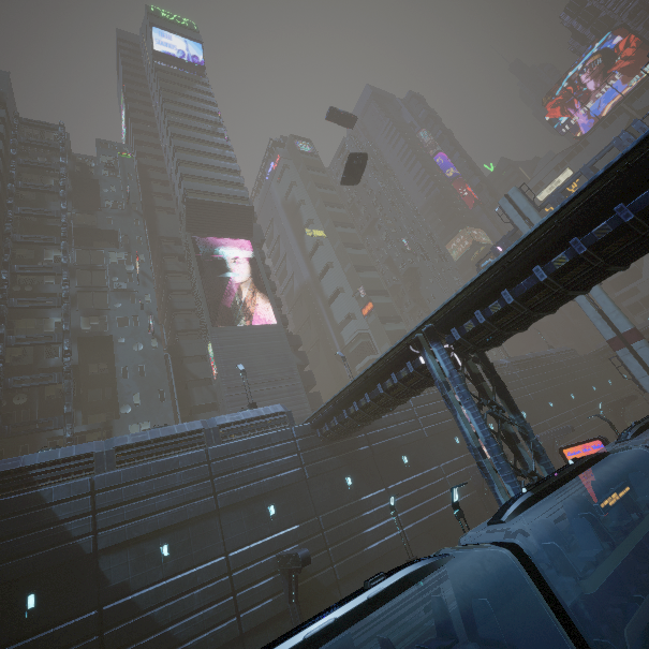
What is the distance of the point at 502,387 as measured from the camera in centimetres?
1591

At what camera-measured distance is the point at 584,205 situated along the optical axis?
36.8 feet

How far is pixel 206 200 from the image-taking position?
45.6m

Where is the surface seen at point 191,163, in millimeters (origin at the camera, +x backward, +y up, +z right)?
(-48665, 22806, -18882)

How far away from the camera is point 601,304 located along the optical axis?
2971 cm

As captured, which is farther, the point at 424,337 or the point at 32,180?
the point at 32,180

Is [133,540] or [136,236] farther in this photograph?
[136,236]

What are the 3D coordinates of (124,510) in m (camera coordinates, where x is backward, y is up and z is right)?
(-18.02, -9.85, -10.59)

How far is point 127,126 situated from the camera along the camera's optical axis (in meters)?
60.7

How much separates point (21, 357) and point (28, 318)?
422 cm

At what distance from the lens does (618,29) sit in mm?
79179

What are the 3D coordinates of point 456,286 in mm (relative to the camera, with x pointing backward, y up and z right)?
(-74267, 8054, 28369)

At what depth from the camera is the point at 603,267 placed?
35.9 ft

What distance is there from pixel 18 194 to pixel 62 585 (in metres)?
42.5

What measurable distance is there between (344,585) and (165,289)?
37598 millimetres

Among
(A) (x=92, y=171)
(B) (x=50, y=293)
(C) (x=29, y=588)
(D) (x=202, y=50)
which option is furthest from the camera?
(D) (x=202, y=50)

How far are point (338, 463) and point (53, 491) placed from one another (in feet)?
54.7

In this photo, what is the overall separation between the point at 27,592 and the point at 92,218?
39.6m

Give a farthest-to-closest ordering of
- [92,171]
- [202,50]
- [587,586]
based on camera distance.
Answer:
[202,50], [92,171], [587,586]

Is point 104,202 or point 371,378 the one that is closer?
point 371,378

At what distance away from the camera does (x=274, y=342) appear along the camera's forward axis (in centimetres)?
4167

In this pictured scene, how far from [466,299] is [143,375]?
31.9 meters

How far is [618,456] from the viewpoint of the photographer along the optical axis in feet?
39.6
